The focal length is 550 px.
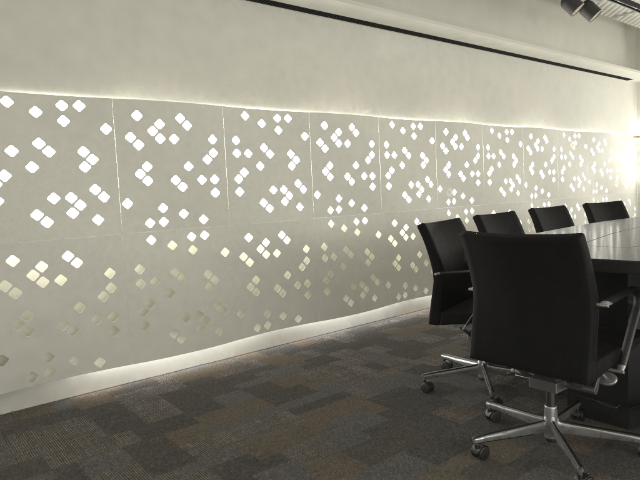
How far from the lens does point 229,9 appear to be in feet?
10.2

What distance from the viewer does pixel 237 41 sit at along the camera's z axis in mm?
3135

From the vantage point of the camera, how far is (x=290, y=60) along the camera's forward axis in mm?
3369

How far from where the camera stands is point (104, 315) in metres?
2.67

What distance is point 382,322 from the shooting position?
3.85m

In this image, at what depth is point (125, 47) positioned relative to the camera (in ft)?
9.01

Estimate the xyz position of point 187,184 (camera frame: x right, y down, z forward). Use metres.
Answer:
(-0.70, -0.29, 2.92)

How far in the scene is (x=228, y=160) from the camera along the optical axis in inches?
120

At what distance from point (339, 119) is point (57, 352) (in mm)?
2093

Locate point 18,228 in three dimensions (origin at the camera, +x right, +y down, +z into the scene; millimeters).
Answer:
(-1310, -50, 2408)

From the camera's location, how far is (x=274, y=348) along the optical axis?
10.9 feet

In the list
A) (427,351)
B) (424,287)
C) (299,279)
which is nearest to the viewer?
(427,351)

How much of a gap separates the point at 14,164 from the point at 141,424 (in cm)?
125

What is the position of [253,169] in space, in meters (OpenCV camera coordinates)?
(-0.38, -0.40, 3.16)

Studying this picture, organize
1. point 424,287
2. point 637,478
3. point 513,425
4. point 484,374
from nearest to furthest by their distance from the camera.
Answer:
1. point 637,478
2. point 513,425
3. point 484,374
4. point 424,287

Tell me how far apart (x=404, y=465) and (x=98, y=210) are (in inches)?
70.1

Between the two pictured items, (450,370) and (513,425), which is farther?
(450,370)

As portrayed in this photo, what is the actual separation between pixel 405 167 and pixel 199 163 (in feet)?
5.25

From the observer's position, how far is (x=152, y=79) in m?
2.83

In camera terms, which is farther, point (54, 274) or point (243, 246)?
point (243, 246)

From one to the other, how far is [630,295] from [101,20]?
2.59m

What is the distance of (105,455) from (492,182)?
12.0 feet

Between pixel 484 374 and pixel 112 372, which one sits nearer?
pixel 484 374
